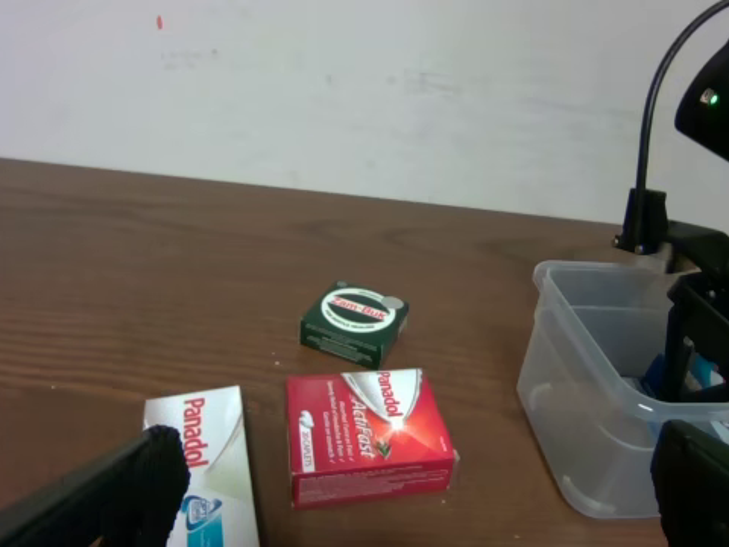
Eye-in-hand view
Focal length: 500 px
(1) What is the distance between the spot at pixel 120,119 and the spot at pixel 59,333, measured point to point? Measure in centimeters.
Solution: 31.3
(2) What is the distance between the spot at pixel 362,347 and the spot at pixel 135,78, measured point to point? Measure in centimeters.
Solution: 41.6
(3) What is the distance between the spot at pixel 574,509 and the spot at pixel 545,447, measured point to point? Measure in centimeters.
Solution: 3.8
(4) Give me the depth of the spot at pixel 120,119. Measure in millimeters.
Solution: 580
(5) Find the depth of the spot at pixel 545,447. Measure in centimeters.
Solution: 29.6
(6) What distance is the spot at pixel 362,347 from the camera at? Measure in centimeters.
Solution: 35.0
